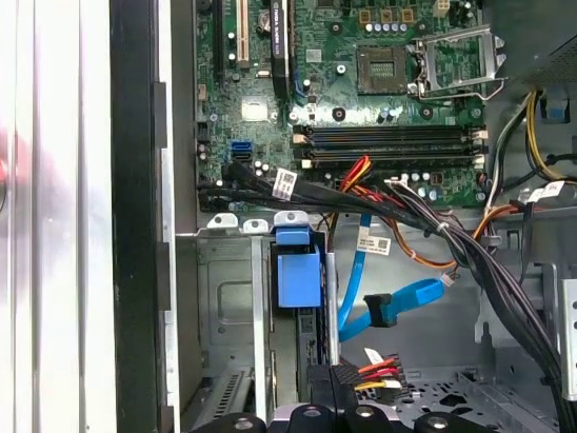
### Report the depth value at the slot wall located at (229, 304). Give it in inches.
Roughly 14 in.

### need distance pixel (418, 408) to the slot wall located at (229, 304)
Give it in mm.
Roughly 174 mm.

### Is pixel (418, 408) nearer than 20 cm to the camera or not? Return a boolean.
False

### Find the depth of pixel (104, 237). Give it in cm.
Roughly 38 cm.

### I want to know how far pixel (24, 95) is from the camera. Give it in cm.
Roughly 38 cm.

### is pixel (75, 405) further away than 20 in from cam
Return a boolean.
False

